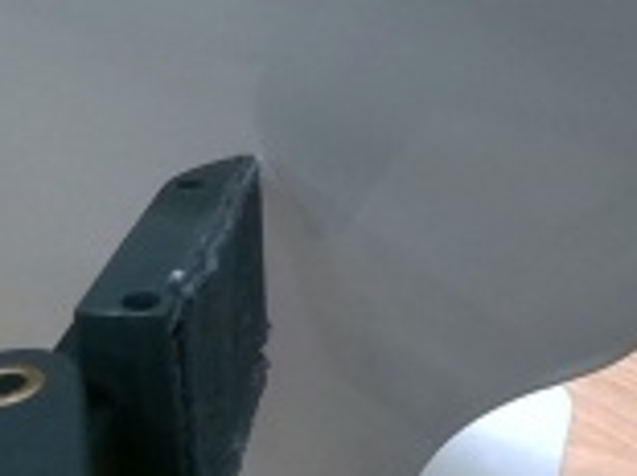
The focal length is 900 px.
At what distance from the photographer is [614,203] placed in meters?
0.087

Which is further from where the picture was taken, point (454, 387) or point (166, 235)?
point (454, 387)

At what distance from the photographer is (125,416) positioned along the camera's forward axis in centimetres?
7.2

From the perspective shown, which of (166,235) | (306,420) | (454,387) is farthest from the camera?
(306,420)

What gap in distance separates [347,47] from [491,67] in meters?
0.015

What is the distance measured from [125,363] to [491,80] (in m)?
0.042

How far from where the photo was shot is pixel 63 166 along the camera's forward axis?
0.117 metres

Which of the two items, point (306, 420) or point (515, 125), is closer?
point (515, 125)

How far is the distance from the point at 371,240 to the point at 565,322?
23mm

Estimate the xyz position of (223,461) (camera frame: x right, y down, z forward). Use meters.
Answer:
(-0.008, 0.020, 0.083)

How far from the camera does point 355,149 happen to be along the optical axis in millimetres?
95

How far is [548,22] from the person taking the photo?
8.0 cm

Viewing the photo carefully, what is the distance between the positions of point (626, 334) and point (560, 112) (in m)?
0.028

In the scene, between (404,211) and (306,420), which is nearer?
(404,211)

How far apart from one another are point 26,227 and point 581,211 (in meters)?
0.081

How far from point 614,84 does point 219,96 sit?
42 mm

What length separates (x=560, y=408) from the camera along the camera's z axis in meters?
0.231

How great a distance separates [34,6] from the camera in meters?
0.099

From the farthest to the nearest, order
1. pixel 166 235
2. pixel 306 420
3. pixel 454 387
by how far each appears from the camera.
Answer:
pixel 306 420 → pixel 454 387 → pixel 166 235

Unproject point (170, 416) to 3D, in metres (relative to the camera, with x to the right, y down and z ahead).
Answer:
(-0.011, 0.014, 0.072)

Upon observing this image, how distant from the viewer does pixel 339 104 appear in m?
0.093

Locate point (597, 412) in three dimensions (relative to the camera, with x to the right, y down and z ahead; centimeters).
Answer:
(7.4, 4.6, 23.1)

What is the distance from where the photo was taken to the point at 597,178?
0.086 meters
